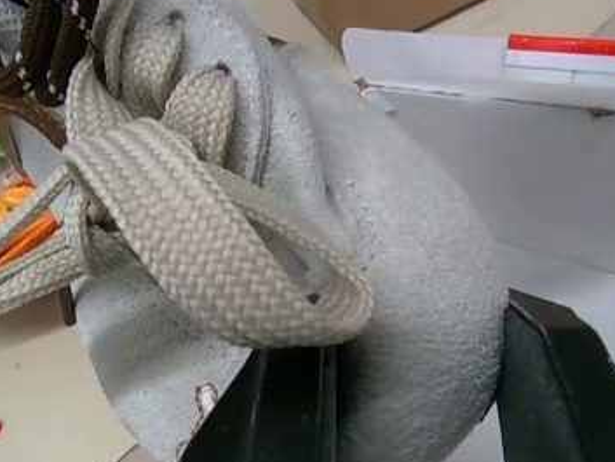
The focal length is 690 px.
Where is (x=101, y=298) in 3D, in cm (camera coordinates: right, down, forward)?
(-3.5, 1.2, 11.8)

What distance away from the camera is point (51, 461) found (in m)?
0.32

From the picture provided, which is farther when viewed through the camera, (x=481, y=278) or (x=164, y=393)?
(x=164, y=393)

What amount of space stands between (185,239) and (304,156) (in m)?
0.03

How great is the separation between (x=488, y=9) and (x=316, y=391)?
0.46 m

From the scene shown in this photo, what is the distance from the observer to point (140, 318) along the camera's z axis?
115 mm

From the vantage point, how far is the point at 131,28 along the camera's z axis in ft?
0.37

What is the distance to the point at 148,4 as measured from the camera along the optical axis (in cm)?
11.2

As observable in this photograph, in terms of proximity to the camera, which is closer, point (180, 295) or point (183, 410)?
point (180, 295)

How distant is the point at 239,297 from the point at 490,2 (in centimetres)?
46.2

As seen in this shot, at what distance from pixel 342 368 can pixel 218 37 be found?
54mm

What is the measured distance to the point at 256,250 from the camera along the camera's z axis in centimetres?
7.4

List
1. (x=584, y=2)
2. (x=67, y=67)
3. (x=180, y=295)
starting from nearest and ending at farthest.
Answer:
(x=180, y=295) < (x=67, y=67) < (x=584, y=2)

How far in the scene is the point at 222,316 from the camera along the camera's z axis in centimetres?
7.2

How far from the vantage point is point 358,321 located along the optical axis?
0.08m

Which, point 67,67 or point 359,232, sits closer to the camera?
point 359,232

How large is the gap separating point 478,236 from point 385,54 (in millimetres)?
209

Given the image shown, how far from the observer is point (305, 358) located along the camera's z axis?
76mm

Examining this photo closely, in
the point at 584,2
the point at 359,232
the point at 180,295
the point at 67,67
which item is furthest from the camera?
the point at 584,2

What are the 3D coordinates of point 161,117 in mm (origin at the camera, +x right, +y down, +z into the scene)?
(-22, -17, 110)

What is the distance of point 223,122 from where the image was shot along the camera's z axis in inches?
3.84

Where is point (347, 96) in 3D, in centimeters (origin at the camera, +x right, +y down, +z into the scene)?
(0.7, -2.2, 11.4)
